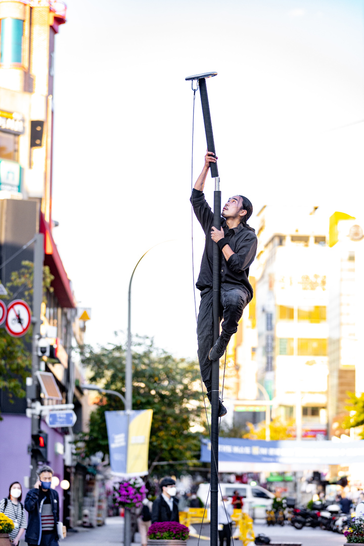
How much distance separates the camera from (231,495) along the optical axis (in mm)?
40906

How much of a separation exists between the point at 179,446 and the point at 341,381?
40.1 m

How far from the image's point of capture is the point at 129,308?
26.2 metres

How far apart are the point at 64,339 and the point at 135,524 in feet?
49.9

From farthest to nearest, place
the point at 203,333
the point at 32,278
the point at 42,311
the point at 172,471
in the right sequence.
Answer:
1. the point at 172,471
2. the point at 42,311
3. the point at 32,278
4. the point at 203,333

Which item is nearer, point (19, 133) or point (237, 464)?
point (237, 464)

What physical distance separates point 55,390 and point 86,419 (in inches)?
1429

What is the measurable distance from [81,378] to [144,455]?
111 ft

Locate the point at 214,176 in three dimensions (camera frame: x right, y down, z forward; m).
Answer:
(0.26, -0.78, 6.76)

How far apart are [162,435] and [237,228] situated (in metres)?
29.5

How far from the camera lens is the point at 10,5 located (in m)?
38.6

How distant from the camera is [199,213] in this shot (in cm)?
686

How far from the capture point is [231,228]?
6.82m

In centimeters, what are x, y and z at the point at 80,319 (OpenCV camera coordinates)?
(-435, 197, 3553)

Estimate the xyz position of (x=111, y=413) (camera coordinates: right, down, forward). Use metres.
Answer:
(-1.98, 3.98, 23.59)

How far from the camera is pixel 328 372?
78.0m

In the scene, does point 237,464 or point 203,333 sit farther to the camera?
point 237,464

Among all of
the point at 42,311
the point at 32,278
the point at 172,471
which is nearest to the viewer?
the point at 32,278

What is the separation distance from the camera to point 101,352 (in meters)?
37.6

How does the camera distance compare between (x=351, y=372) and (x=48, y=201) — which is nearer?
(x=48, y=201)

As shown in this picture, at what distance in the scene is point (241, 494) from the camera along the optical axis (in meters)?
41.4

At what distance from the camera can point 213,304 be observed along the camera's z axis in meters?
6.55

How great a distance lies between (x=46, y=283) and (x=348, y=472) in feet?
128
